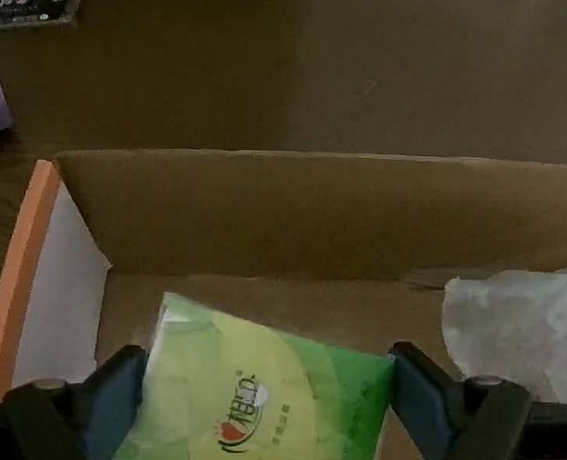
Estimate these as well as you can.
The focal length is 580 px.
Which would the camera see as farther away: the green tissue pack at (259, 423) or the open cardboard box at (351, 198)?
The open cardboard box.
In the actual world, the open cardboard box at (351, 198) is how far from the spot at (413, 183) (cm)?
2.2 cm.
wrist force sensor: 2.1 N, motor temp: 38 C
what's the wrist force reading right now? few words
2.1 N at the wrist
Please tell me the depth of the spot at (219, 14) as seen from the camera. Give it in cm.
35.0 cm.
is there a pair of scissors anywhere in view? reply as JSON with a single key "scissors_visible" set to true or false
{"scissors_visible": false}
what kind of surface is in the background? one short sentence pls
It's a dark brown surface.
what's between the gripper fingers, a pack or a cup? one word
Pack
